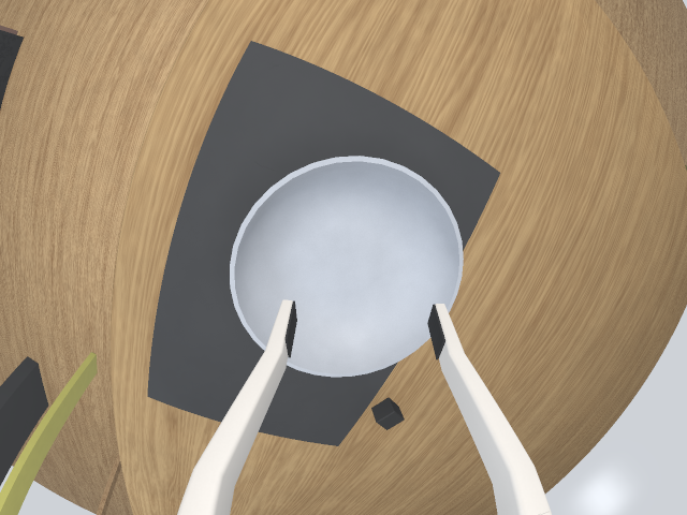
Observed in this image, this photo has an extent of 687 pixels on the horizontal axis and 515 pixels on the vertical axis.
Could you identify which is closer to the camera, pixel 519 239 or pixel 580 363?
pixel 519 239

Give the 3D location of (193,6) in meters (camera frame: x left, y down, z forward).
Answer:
(0.572, -0.958, 0.755)

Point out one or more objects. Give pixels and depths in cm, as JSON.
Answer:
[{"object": "bowl", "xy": [347, 263], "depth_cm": 21.4}, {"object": "cube", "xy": [388, 413], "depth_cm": 25.7}]

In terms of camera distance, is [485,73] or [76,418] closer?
[485,73]

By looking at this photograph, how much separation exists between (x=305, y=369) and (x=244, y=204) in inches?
4.70

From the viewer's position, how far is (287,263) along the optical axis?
0.206m

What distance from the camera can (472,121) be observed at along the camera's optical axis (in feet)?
0.650

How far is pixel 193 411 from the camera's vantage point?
24.4 cm

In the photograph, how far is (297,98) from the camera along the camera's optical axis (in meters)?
0.174

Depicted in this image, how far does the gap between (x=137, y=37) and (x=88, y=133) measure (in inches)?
17.21

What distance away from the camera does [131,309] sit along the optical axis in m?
0.201

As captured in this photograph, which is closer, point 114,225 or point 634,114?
point 634,114

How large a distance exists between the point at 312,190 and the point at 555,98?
0.240m

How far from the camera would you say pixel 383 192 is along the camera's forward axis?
0.190 m

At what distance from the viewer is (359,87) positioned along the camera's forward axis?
178 millimetres

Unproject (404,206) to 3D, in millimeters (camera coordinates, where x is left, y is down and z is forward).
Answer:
(-41, -34, 195)

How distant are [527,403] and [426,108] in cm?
40.8

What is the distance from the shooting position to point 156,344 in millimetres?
214
